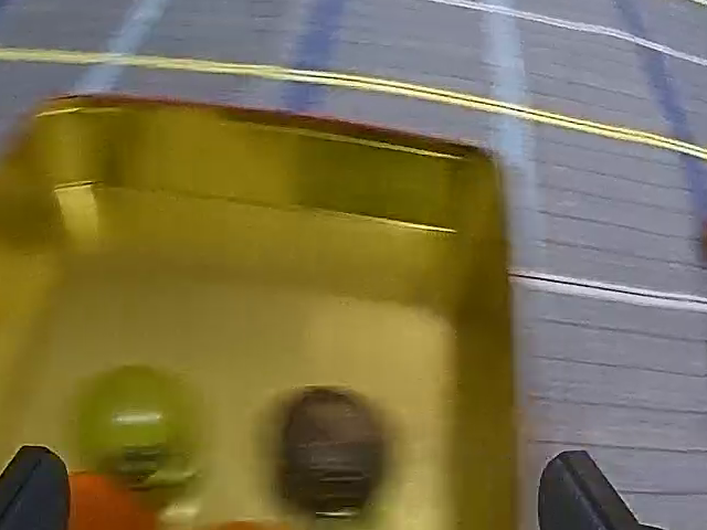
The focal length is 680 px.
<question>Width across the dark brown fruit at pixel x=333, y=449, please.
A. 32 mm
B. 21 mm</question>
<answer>A.</answer>
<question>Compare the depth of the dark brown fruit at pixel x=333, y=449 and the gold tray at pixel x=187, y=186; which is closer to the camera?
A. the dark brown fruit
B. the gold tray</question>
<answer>A.</answer>
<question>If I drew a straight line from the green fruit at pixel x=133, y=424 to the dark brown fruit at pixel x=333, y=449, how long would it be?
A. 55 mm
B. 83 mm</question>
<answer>A.</answer>
